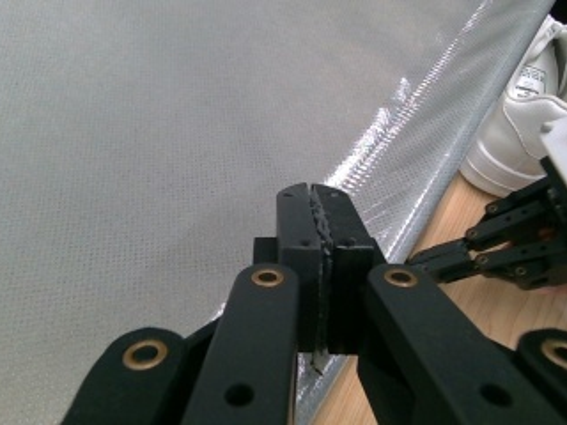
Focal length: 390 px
**Question:** What's the 3D distance the surface at x=385, y=284 to the grey top shelf at x=73, y=133 in cm?
**Answer:** 14.3

**Question:** What's the 3D distance the surface at x=419, y=337 to the surface at x=500, y=312 in cm?
**Answer:** 30.9

**Question:** What's the 3D distance the surface at x=436, y=255 to the surface at x=57, y=68 in cm?
**Answer:** 25.1

